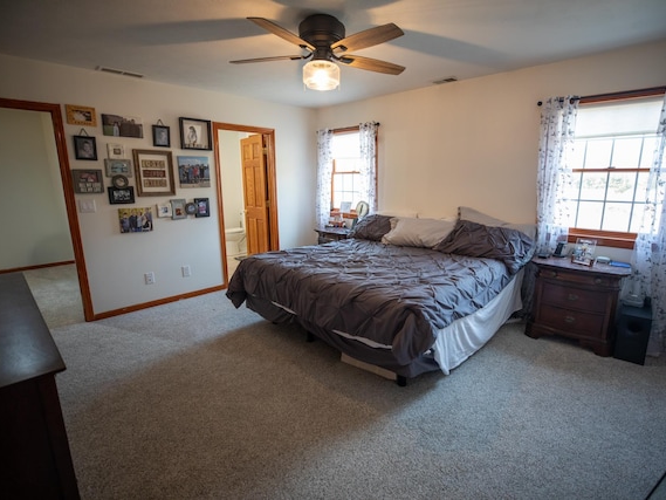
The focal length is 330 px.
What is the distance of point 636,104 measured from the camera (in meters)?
2.68

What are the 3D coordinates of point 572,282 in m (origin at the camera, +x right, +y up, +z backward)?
(2.01, -0.27, -2.70)

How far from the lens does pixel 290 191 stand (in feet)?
16.6

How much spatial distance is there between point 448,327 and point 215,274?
324cm

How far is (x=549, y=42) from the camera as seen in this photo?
99.3 inches

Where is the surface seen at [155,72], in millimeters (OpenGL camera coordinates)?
(-1724, 1736, -3330)

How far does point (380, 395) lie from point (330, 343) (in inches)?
21.6

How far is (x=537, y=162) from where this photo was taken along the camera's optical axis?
315cm

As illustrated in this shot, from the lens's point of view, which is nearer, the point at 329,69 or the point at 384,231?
the point at 329,69

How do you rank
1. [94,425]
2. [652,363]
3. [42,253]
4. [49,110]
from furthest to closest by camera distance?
[42,253] → [49,110] → [652,363] → [94,425]

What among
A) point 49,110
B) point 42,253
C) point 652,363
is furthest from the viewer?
point 42,253

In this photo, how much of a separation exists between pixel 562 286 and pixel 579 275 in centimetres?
16

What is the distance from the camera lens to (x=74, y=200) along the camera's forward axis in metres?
3.34

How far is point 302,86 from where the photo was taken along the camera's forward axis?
3.81 meters

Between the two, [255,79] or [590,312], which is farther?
[255,79]

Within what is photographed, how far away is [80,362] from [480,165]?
13.5 feet

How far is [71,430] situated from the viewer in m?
1.98

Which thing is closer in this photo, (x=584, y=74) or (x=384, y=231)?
(x=584, y=74)

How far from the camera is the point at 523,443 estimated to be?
176cm

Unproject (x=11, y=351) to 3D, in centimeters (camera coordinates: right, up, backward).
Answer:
(-109, -35, -119)

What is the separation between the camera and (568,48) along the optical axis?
2.63 meters

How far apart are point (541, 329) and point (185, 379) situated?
296 centimetres

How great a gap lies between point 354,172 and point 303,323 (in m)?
2.83
